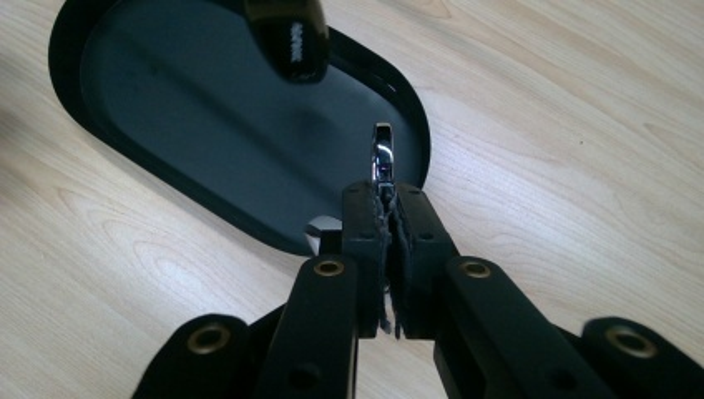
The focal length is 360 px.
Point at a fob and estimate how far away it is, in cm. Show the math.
Location: (286, 37)
Edges: (258, 41), (327, 41)
Apparent span = 327 - 258 = 69 px
Real span ≈ 3.7 cm
Depth = focal length * real span / apparent span = 360 * 3.7 / 69 = 19.3 cm
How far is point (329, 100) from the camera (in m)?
0.28
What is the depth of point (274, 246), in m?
0.26
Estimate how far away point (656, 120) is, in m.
0.28
